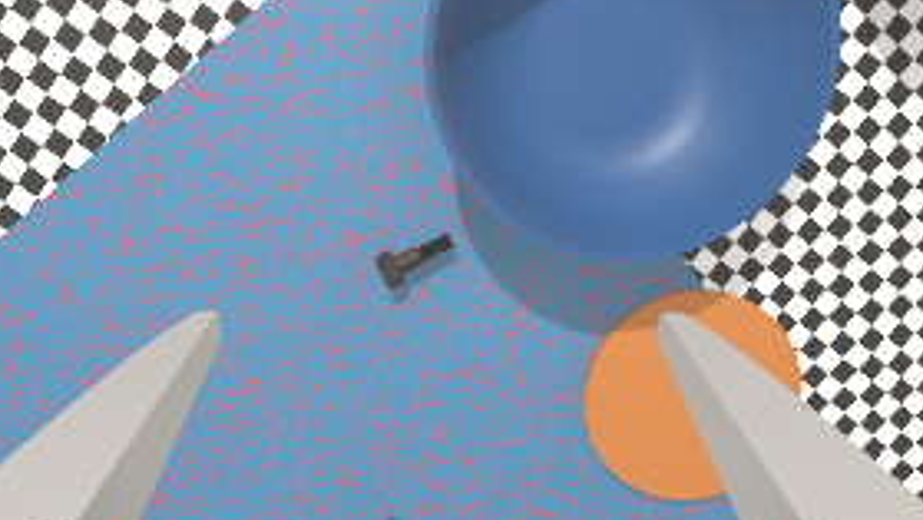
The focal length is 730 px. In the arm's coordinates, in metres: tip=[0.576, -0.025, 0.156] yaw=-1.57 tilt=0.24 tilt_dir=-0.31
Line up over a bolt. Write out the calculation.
Bolt: at (411, 260)
Where the gripper would land: (412, 230)
Offset right in the image ~ 0.000 m
Offset up in the image ~ -0.010 m
Image right, in the arm's axes = (cos(yaw), sin(yaw)) = (cos(-1.57), sin(-1.57)) = (0.001, -1.000)
Image up, in the arm's axes = (-sin(yaw), cos(yaw)) = (1.000, 0.001)
Move = offset right * image right + offset up * image up = 0.000 * (0.001, -1.000) + (-0.010) * (1.000, 0.001) = (-0.010, 0.000) m
New position = tip + move = (0.576, -0.025) + (-0.010, 0.000) = (0.566, -0.025) m
Distance to move = sqrt((-0.010)**2 + 0.000**2) = 0.010 m
Lined up before the move (within 0.02 m)? 0.010 < 0.02, so yes
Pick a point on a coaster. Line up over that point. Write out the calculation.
Coaster: at (650, 405)
Where the gripper would land: (412, 230)
Offset right in the image ~ 0.100 m
Offset up in the image ~ -0.074 m
Image right, in the arm's axes = (cos(yaw), sin(yaw)) = (cos(-1.57), sin(-1.57)) = (0.001, -1.000)
Image up, in the arm's axes = (-sin(yaw), cos(yaw)) = (1.000, 0.001)
Move = offset right * image right + offset up * image up = 0.100 * (0.001, -1.000) + (-0.074) * (1.000, 0.001) = (-0.074, -0.100) m
New position = tip + move = (0.576, -0.025) + (-0.074, -0.100) = (0.502, -0.125) m
Distance to move = sqrt((-0.074)**2 + (-0.100)**2) = 0.124 m
Lined up before the move (within 0.02 m)? 0.124 >= 0.02, so no
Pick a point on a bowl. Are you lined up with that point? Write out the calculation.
Bowl: at (633, 44)
Where the gripper would land: (412, 230)
Offset right in the image ~ 0.084 m
Offset up in the image ~ 0.071 m
Image right, in the arm's axes = (cos(yaw), sin(yaw)) = (cos(-1.57), sin(-1.57)) = (0.001, -1.000)
Image up, in the arm's axes = (-sin(yaw), cos(yaw)) = (1.000, 0.001)
Move = offset right * image right + offset up * image up = 0.084 * (0.001, -1.000) + 0.071 * (1.000, 0.001) = (0.071, -0.084) m
New position = tip + move = (0.576, -0.025) + (0.071, -0.084) = (0.647, -0.109) m
Distance to move = sqrt(0.071**2 + (-0.084)**2) = 0.110 m
Lined up (within 0.02 m)? 0.110 >= 0.02, so no
